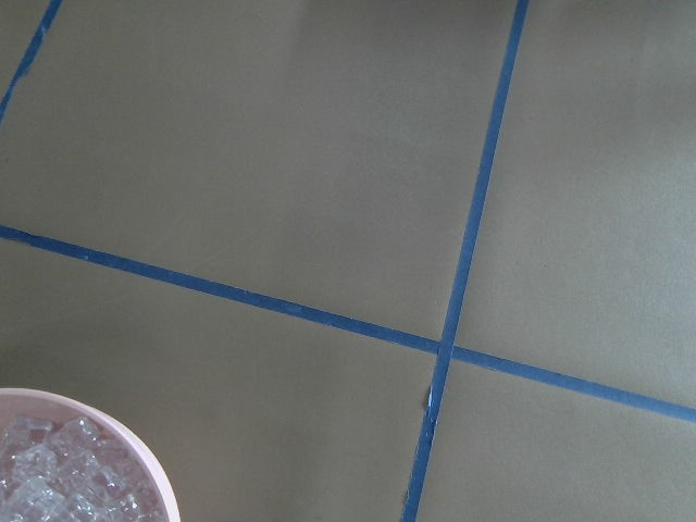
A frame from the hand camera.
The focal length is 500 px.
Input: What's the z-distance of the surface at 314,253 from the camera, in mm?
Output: about 401 millimeters
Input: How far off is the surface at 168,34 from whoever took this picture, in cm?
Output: about 44.0 centimeters
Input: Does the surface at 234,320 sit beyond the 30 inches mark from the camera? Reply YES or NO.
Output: NO
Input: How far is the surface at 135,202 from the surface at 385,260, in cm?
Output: about 20.6 centimeters
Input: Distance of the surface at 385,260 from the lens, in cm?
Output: about 40.2 centimeters
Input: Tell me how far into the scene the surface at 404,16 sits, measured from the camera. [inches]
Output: about 17.9 inches
